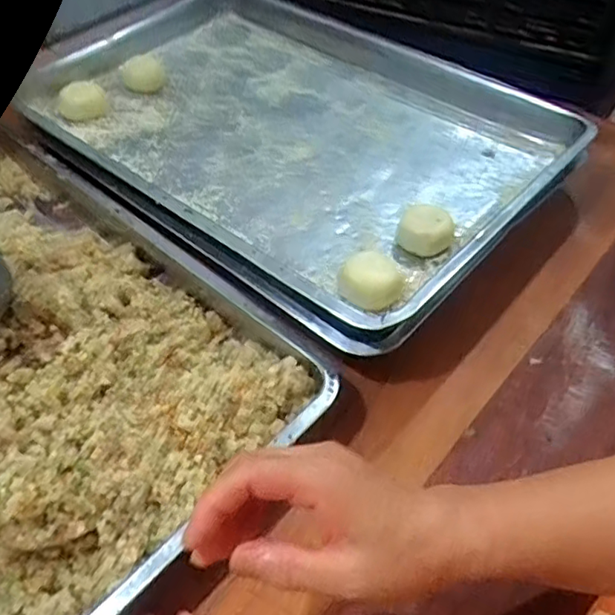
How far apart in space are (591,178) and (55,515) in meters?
0.592

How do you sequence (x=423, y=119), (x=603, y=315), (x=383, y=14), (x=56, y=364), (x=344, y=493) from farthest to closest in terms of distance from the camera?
(x=383, y=14), (x=423, y=119), (x=603, y=315), (x=56, y=364), (x=344, y=493)

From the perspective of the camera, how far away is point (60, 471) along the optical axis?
38.8 centimetres

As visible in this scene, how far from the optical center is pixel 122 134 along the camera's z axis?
707 mm

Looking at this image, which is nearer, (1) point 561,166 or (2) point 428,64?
(1) point 561,166

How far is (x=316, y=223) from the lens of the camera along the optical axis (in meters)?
0.589

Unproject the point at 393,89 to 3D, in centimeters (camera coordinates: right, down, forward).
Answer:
(10.9, -27.7, 74.2)

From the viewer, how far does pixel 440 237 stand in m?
0.549

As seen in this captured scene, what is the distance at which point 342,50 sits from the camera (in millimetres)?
784

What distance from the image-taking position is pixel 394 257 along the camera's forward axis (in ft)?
1.845

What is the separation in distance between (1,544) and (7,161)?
0.503 meters

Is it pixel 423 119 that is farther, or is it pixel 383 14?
pixel 383 14

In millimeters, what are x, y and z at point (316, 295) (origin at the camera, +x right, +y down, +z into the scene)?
(7, -9, 466)

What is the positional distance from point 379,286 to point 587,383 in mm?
195

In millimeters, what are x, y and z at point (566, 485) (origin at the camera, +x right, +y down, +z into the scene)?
(146, 100, 328)

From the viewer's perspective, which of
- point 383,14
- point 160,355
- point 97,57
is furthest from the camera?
point 383,14

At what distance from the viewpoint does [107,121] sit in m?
0.723

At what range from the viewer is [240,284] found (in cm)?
51.9

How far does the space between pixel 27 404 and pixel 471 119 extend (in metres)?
0.561

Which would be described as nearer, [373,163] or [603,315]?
[603,315]

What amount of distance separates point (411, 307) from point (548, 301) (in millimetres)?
200

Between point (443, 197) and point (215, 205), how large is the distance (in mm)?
239

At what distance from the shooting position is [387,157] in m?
0.662
